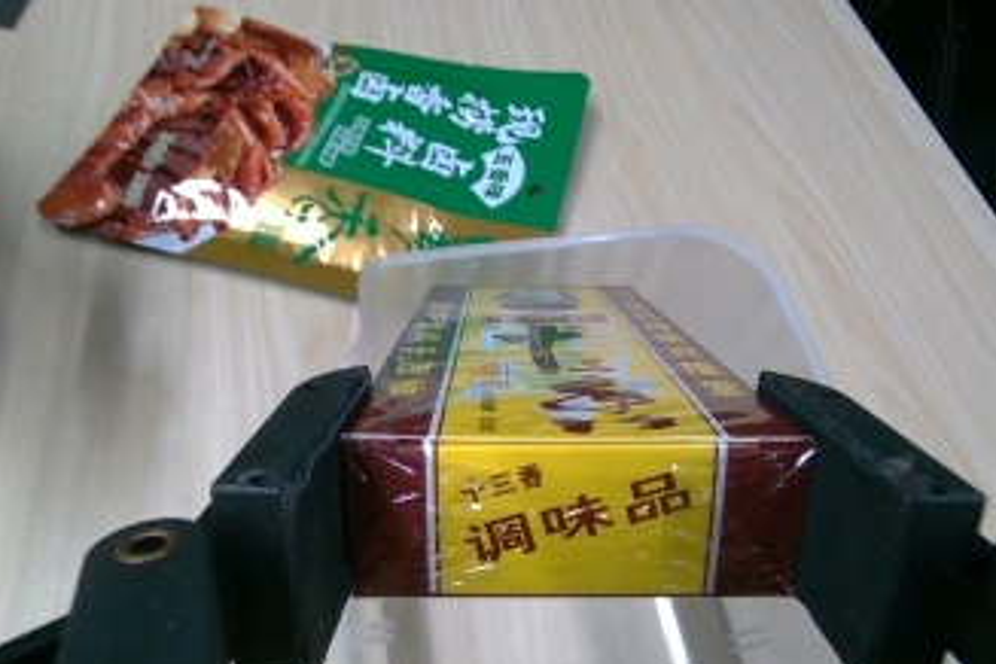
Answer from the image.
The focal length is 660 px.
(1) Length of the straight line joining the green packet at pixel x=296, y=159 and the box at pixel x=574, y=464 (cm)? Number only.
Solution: 28.1
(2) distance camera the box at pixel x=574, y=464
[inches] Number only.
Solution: 3.1
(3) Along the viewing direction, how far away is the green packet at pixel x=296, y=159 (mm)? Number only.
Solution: 315
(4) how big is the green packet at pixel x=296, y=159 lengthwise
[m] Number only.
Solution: 0.226
